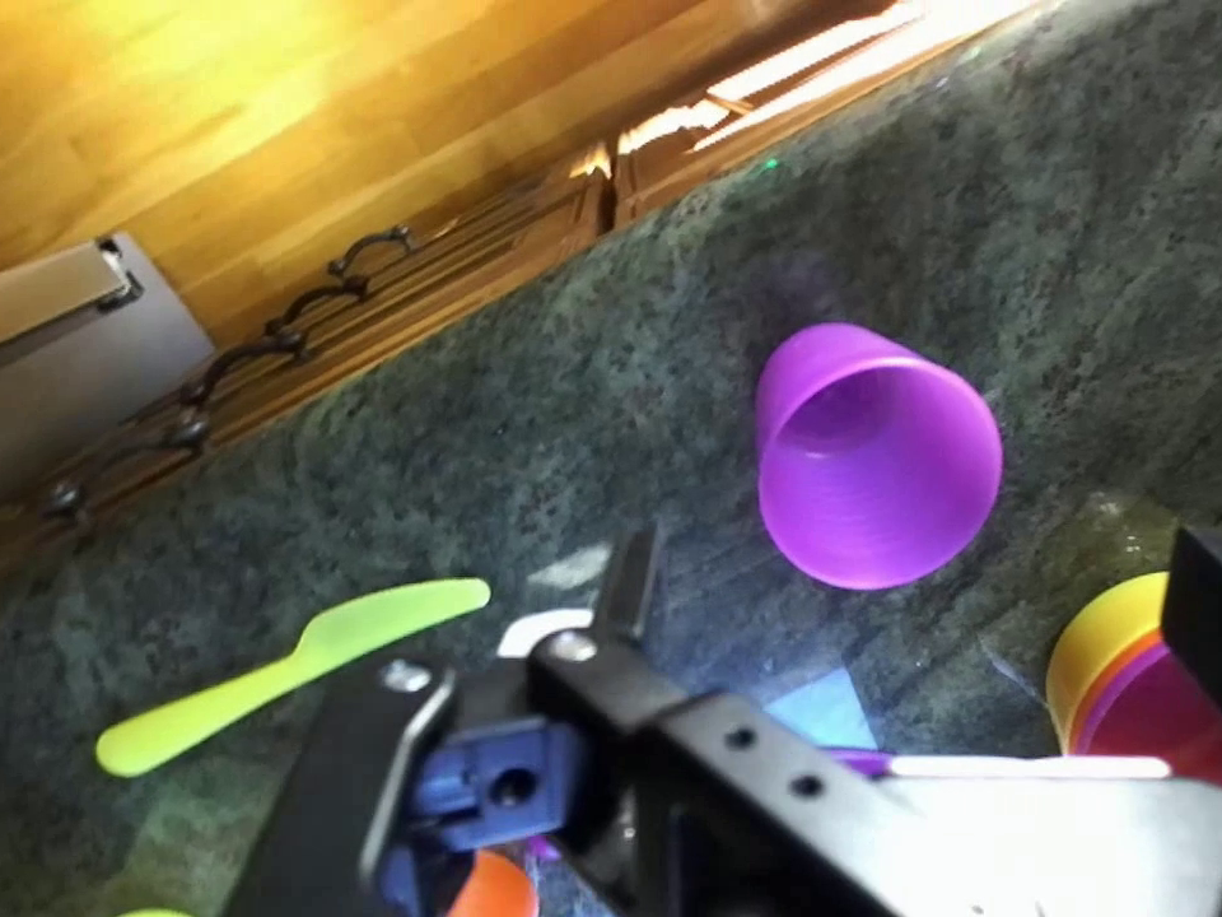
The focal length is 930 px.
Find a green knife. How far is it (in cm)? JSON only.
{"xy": [295, 662], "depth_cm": 38.0}
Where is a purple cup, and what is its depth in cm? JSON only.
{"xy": [881, 459], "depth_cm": 35.6}
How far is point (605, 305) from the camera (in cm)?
34.2
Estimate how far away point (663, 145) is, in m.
0.706
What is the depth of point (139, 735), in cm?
38.2
